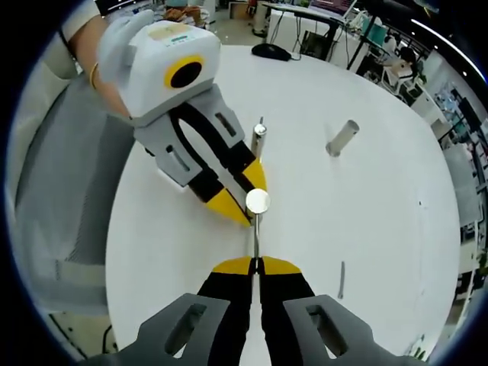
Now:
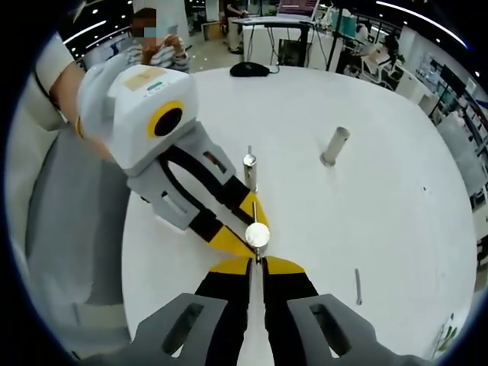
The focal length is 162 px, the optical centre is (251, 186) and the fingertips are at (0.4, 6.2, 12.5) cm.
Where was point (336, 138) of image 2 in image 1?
[346, 130]
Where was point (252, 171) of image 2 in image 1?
[260, 140]
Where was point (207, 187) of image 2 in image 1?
[213, 149]
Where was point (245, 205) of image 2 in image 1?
[249, 172]
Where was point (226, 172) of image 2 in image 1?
[235, 136]
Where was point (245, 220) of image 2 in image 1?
[245, 188]
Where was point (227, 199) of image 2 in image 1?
[231, 163]
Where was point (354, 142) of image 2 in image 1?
[361, 139]
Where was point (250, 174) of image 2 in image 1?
[258, 142]
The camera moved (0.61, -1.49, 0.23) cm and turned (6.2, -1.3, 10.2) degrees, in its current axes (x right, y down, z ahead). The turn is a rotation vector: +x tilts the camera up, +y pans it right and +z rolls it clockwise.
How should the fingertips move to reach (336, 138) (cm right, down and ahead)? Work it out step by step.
In image 1: (346, 130)
Lens distortion: too large to triangulate
Depth ≈ 18.3 cm
Right of the camera ≈ 11.1 cm
Down from the camera ≈ -6.2 cm
From the fingertips = (right, down, depth) - fingertips = (11.1, -6.2, 18.3) - (0.4, 6.2, 12.5) = (10.7, -12.4, 5.8) cm
Would the fingertips close on that exact spot? no
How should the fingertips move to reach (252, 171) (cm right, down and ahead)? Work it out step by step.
In image 1: (260, 140)
Lens distortion: small
Corrected for the turn = (260, 140) rotated by (-6.2, 1.3, -10.2) degrees = (257, 157)
Disparity in y = 157 - 171 = -14 px
Pixels from centre = 157 - 186 = -29 px
Depth = (focal length × move down - pixels from centre × move ahead) / disparity = (162 × (-1.49) - (-29) × 0.23) / (-14) = (-241.38 - (-6.67)) / (-14) = -234.71 / (-14) = 16.8 cm
Right of the camera = (x - centre x) × depth / focal length = (252 - 251) × 16.8 / 162 = 0.1 cm
Down from the camera = (y - centre y) × depth / focal length = (171 - 186) × 16.8 / 162 = -1.6 cm
From the fingertips = (right, down, depth) - fingertips = (0.1, -1.6, 16.8) - (0.4, 6.2, 12.5) = (-0.3, -7.8, 4.3) cm
Would the fingertips close on that exact spot? no
